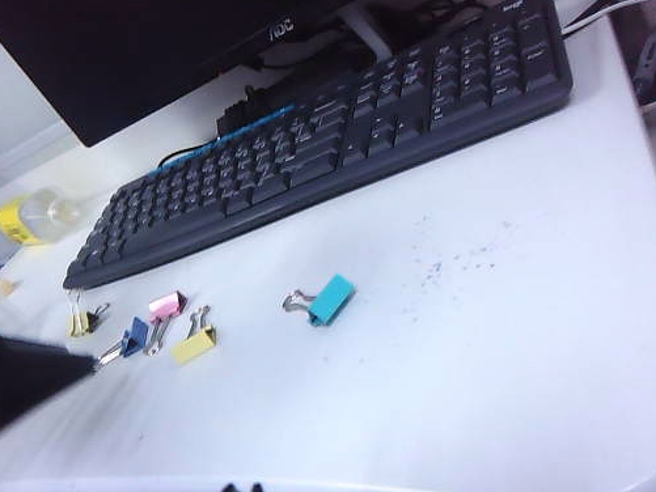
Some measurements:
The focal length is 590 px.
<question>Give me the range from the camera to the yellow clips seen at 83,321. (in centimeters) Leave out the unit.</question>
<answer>45.5</answer>
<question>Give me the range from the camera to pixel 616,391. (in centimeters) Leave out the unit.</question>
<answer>19.2</answer>
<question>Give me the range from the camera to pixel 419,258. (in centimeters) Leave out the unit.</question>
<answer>30.3</answer>
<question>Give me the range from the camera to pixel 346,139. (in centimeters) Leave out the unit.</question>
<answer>41.7</answer>
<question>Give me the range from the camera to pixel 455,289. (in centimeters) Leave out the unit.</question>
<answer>27.0</answer>
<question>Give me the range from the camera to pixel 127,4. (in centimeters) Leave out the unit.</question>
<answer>50.7</answer>
